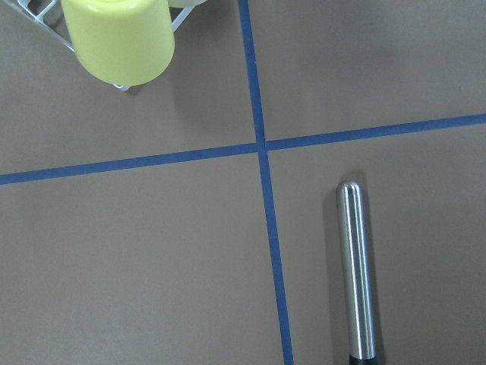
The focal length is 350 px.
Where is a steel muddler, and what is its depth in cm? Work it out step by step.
Location: (357, 274)
Endpoints: (344, 274), (370, 272)
Apparent size = √((370 - 344)² + (274 - 272)²) = 26 px
True size ≈ 2.7 cm
Depth = focal length · true size / apparent size = 350 · 2.7 / 26 = 36.3 cm
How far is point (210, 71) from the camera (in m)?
0.35
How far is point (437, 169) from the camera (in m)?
0.36
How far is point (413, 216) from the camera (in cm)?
35.9
